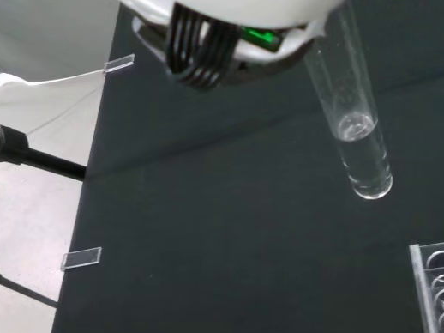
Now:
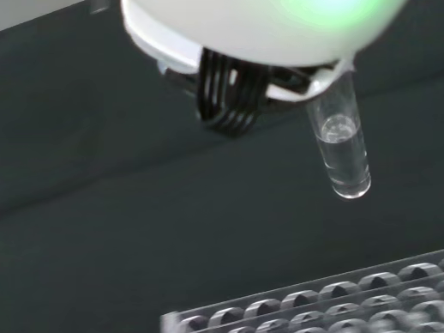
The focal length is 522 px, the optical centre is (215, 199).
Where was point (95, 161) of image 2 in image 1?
[283, 100]
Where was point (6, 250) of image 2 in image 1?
[197, 184]
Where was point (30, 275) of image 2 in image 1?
[223, 208]
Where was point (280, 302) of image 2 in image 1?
out of view
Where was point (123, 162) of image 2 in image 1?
[313, 101]
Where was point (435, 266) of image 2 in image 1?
out of view
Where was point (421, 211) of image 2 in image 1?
out of view
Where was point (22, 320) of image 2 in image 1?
[219, 250]
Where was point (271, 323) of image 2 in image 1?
out of view
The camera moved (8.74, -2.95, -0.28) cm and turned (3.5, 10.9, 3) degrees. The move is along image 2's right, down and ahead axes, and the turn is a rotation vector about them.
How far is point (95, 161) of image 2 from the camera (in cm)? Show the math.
Same point in image 1: (283, 100)
Lens distortion: small
Corrected for the turn = (283, 100) rotated by (-3.5, -10.9, -3) degrees = (179, 132)
Disparity in x = 179 − 95 = 84 px
Pixels from centre = 179 − 215 = -36 px
Depth = (focal length × move right − pixels from centre × move ahead) / disparity = (522 × 8.74 − (-36) × (-0.28)) / 84 = (4562.28 − 10.08) / 84 = 4552.2 / 84 = 54.2 cm
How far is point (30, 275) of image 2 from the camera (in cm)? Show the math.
Same point in image 1: (223, 208)
Lens distortion: small
Corrected for the turn = (223, 208) rotated by (-3.5, -10.9, -3) degrees = (124, 243)
Disparity in x = 124 − 30 = 94 px
Pixels from centre = 124 − 215 = -91 px
Depth = (focal length × move right − pixels from centre × move ahead) / disparity = (522 × 8.74 − (-91) × (-0.28)) / 94 = (4562.28 − 25.48) / 94 = 4536.8 / 94 = 48.3 cm
